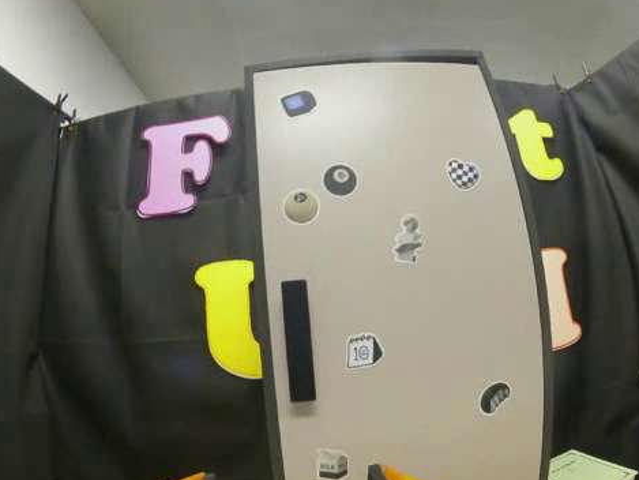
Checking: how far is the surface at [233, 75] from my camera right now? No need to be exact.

297 centimeters

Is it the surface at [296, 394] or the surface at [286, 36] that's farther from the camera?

The surface at [286, 36]

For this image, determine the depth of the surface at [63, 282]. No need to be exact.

105 centimeters

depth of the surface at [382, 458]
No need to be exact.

46 centimeters

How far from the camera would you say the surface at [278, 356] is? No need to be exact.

50 centimeters

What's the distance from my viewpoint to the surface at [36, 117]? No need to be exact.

120 centimeters

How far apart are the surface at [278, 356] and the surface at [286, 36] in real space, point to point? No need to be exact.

270 centimeters

